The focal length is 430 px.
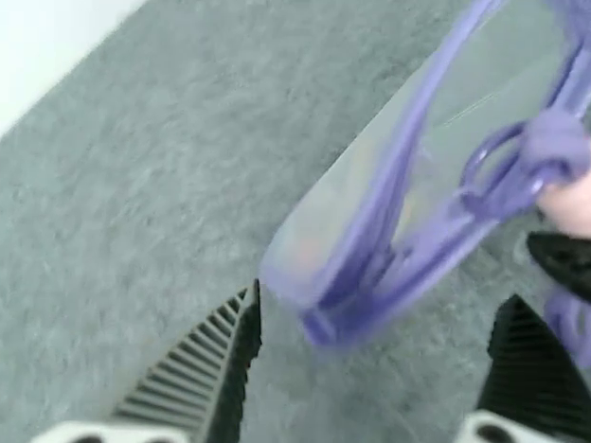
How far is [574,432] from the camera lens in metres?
0.070

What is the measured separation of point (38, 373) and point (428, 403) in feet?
0.897

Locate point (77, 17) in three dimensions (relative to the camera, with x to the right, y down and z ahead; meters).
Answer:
(-0.207, -0.194, 0.408)

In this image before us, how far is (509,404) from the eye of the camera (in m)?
0.078

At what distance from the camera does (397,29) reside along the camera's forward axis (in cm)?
36.3

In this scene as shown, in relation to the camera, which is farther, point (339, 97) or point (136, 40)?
point (136, 40)

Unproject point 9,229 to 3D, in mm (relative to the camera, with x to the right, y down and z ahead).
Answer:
(-245, 7, 368)

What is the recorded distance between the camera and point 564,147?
0.099 metres

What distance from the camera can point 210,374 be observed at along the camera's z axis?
0.091 m

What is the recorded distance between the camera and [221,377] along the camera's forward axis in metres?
0.090

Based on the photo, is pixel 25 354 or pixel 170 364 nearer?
pixel 170 364

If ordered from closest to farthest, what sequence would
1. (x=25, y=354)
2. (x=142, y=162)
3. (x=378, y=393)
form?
1. (x=378, y=393)
2. (x=25, y=354)
3. (x=142, y=162)

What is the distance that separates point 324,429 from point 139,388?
0.680 ft

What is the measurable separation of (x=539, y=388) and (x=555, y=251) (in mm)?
36

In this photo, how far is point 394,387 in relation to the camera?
26.4 cm

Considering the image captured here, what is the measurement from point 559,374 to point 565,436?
0.018 meters

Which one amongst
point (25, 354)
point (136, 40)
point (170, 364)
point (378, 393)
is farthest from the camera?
point (136, 40)

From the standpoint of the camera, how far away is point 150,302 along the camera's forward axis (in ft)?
1.040

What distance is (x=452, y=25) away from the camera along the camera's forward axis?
352 millimetres

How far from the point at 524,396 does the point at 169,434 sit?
65 millimetres

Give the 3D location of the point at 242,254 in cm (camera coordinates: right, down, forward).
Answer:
(-3.9, 2.4, 31.7)

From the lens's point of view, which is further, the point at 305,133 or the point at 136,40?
the point at 136,40

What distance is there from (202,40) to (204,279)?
0.764 ft
